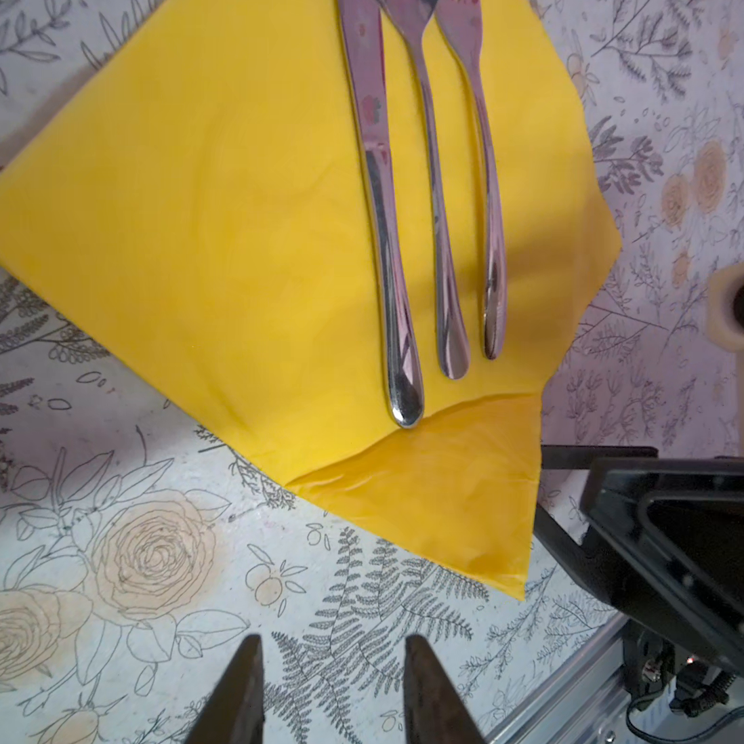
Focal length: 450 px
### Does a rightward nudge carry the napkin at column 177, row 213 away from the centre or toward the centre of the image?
Toward the centre

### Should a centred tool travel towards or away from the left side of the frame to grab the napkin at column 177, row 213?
Towards

